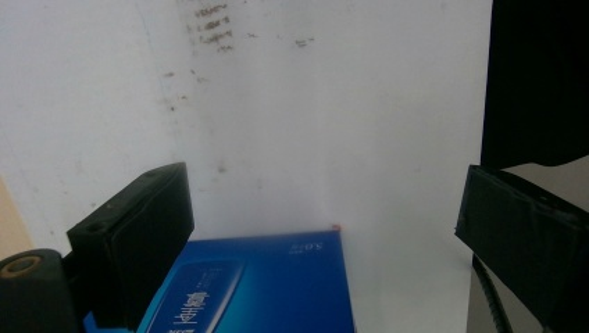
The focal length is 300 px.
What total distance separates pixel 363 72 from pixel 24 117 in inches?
13.31

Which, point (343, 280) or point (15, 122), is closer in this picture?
point (343, 280)

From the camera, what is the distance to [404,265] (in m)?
0.336

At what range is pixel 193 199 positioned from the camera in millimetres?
322

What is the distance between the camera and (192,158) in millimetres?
307

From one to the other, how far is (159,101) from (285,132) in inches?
4.94

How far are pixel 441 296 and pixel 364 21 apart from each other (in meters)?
0.310

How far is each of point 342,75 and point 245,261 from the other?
0.648 ft

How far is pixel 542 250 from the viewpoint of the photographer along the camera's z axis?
0.215 ft

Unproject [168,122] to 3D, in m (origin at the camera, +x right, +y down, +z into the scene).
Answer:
(-0.124, -0.043, 0.296)

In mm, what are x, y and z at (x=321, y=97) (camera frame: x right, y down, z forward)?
(25, -64, 281)

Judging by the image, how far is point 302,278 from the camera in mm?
258

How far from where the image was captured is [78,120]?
0.300m

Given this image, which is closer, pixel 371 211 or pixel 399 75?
pixel 399 75

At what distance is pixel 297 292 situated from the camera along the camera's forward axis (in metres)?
0.244

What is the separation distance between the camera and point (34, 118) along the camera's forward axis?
0.302 metres

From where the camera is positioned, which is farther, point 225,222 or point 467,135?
point 225,222
